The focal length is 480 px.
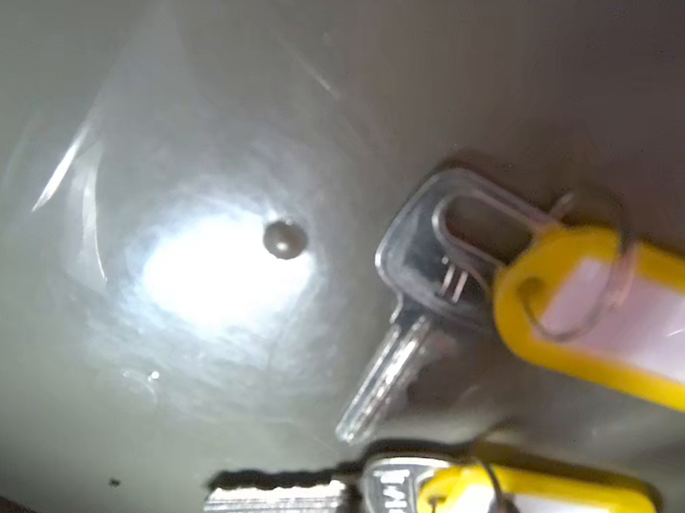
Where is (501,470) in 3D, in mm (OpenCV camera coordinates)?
(31, 38, 87)

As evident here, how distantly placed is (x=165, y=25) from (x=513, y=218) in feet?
0.152

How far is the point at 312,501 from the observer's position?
0.100 m

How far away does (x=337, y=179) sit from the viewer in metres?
0.063

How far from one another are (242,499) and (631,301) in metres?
0.084

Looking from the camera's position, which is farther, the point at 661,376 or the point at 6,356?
the point at 6,356

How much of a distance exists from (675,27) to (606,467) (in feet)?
0.240

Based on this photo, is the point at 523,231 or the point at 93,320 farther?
the point at 93,320

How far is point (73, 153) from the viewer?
2.67 inches

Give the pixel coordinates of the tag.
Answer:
[562,511]

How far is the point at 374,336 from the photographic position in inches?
2.96

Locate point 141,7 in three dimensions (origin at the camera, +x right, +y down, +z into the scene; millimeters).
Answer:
(-21, -25, 57)

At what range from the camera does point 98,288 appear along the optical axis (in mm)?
79

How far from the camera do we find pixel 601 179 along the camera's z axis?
5.6 cm

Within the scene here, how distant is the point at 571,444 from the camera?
0.268 ft

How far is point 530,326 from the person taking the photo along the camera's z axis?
0.215ft
